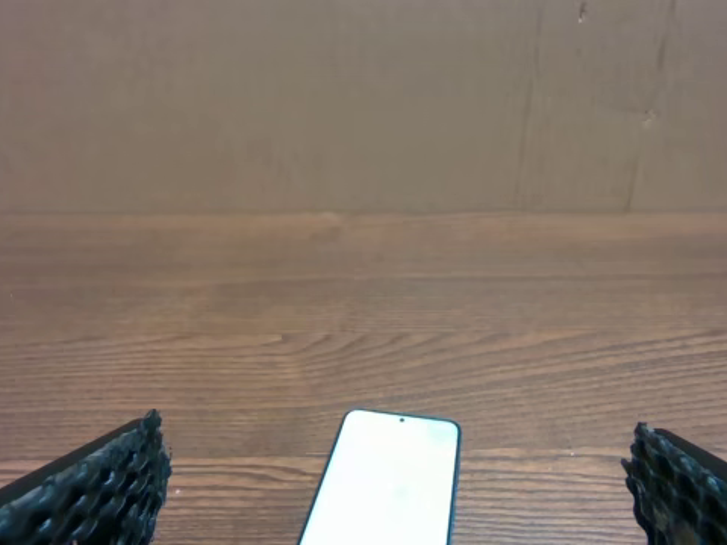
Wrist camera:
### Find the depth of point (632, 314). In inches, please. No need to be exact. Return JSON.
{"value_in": 16}

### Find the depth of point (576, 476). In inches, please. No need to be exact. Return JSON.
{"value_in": 11}

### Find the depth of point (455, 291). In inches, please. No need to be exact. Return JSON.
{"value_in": 18}

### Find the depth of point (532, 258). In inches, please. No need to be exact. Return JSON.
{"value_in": 20}

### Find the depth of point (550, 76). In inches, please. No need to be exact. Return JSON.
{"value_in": 21}

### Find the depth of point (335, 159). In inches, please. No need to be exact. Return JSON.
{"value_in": 24}

